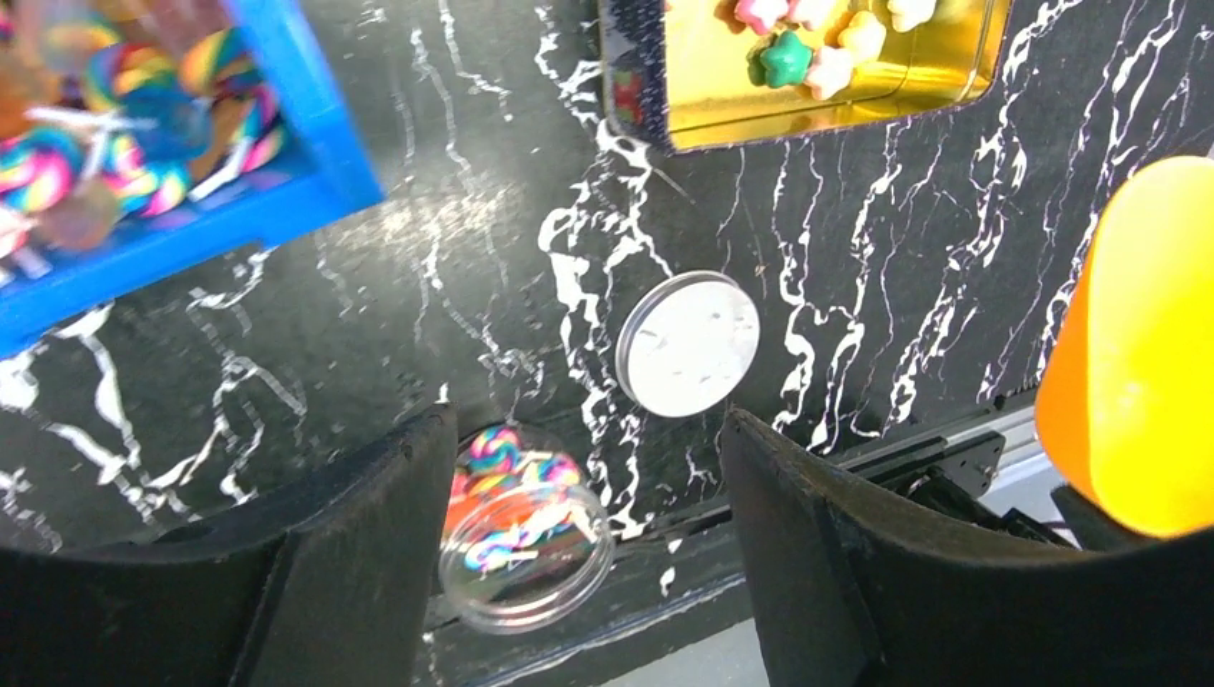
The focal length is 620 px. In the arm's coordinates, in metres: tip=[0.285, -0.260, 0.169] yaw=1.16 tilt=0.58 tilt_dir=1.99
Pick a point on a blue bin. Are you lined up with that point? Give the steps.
Blue bin: pixel (251, 221)
Spot straight below the gripper: (453, 251)
Gap right in the picture ≈ -0.070 m
Gap up in the picture ≈ 0.035 m
Picture right, in the arm's axes = (cos(yaw), sin(yaw)) = (cos(1.16), sin(1.16)) = (0.399, 0.917)
Picture up, in the arm's axes = (-sin(yaw), cos(yaw)) = (-0.917, 0.399)
Move = gap right · picture right + gap up · picture up = -0.070 · (0.399, 0.917) + 0.035 · (-0.917, 0.399) = (-0.060, -0.050) m
New position = tip + move = (0.285, -0.260) + (-0.060, -0.050) = (0.225, -0.310) m
Distance to move = √((-0.060)² + (-0.050)²) = 0.078 m
Lined up (within 0.02 m)? 0.078 ≥ 0.02, so no
